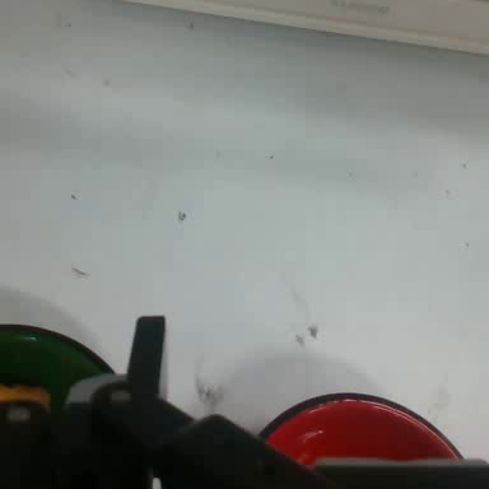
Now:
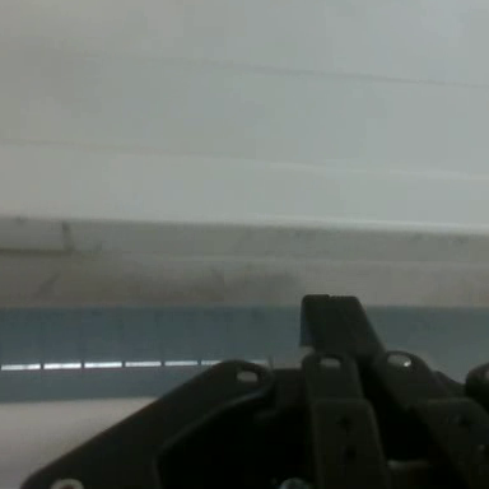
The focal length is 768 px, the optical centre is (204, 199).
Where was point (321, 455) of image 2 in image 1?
on the gripper
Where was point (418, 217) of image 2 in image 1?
out of view
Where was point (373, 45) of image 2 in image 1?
out of view
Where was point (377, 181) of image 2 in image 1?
out of view
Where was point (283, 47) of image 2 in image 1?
out of view
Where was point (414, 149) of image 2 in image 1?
out of view
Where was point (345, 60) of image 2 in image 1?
out of view
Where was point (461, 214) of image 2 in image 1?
out of view
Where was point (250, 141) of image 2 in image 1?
out of view
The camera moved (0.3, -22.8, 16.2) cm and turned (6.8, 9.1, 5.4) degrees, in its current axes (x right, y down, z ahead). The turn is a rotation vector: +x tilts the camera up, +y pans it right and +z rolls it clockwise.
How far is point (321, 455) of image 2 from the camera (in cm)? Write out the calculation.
In image 1: it moves with the camera, so can't triangulate
Estimated depth ≈ 10.3 cm
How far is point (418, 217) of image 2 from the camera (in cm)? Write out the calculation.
In image 1: out of view, so can't triangulate
Estimated depth ≈ 22.1 cm
